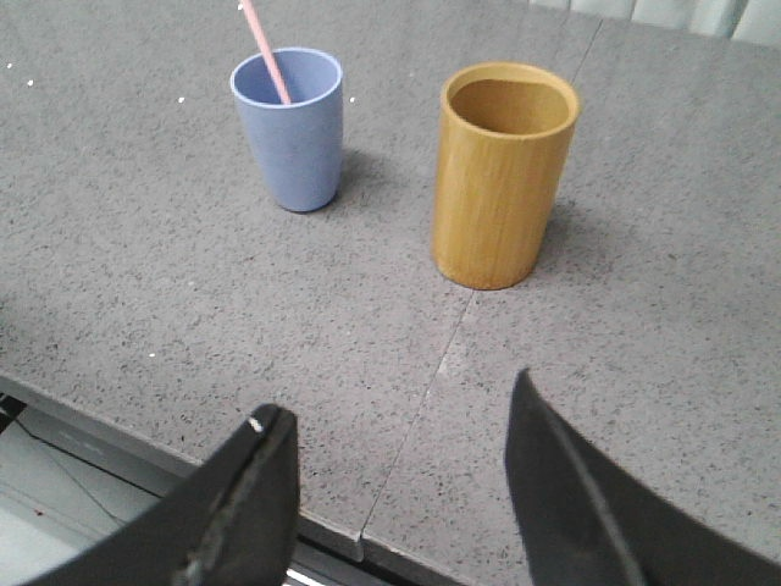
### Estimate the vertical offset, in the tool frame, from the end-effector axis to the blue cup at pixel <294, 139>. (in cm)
1.4 up

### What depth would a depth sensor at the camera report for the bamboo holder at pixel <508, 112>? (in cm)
40.0

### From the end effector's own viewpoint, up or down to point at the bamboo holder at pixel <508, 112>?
up

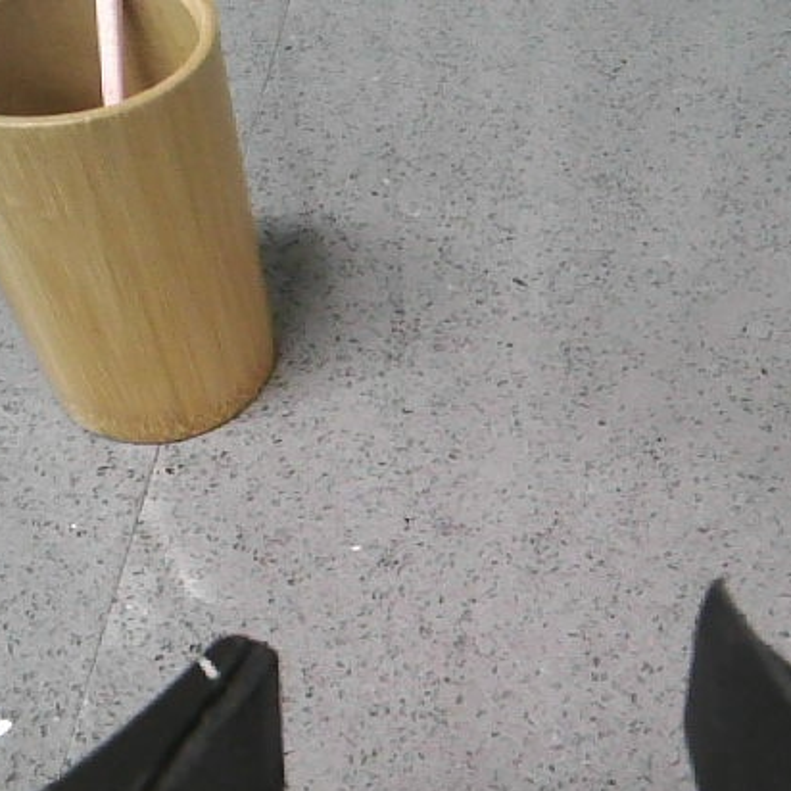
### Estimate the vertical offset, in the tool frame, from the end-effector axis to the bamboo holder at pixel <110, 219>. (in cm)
3.7 up

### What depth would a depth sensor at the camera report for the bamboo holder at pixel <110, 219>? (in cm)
24.9

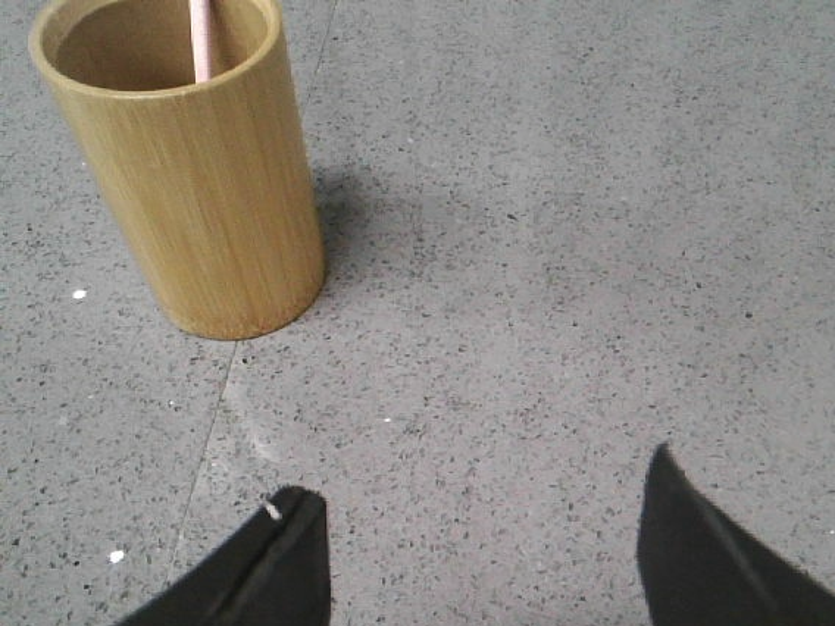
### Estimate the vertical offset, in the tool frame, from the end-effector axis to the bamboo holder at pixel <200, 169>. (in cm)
3.6 up

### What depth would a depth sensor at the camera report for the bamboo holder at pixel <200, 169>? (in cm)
25.0

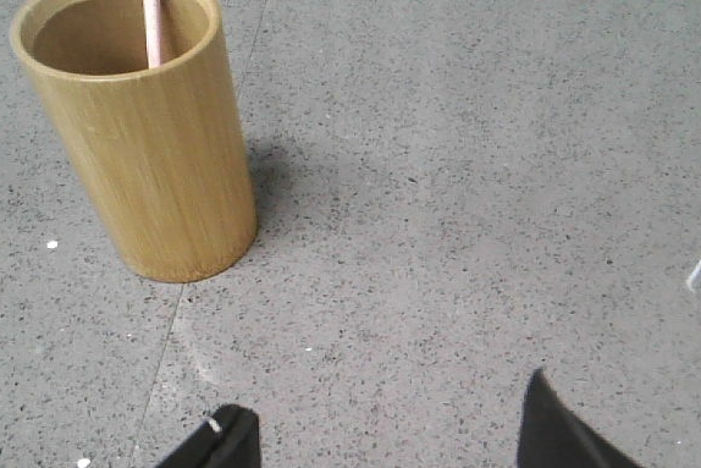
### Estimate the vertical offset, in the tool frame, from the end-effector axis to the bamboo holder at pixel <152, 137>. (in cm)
3.8 up

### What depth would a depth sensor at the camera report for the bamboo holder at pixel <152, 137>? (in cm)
24.9

